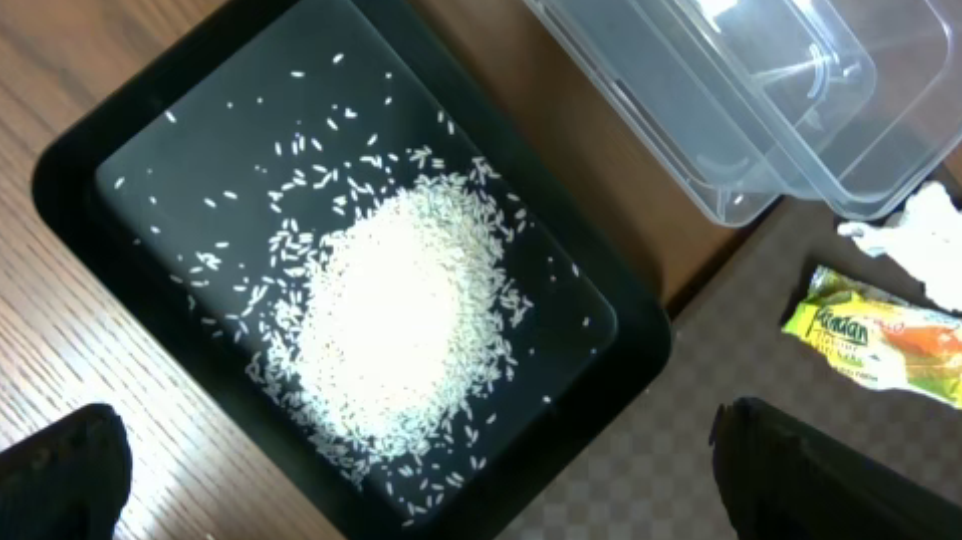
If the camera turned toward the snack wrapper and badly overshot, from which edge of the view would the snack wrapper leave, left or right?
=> Left
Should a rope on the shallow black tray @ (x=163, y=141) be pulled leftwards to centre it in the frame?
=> No
